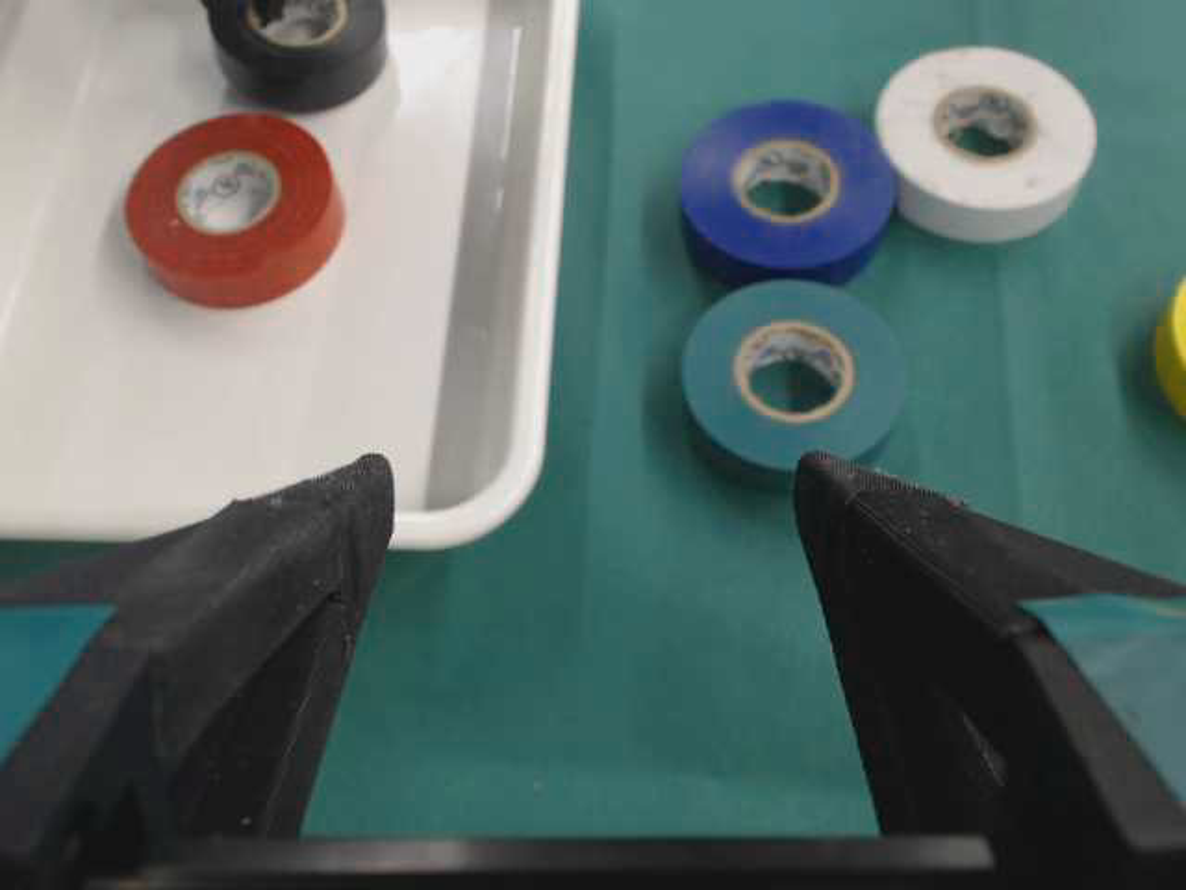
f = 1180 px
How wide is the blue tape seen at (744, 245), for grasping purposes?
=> approx. 73 millimetres
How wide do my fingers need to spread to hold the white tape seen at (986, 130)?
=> approx. 74 millimetres
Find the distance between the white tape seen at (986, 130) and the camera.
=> approx. 437 millimetres
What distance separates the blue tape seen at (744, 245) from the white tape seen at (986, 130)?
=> approx. 115 millimetres
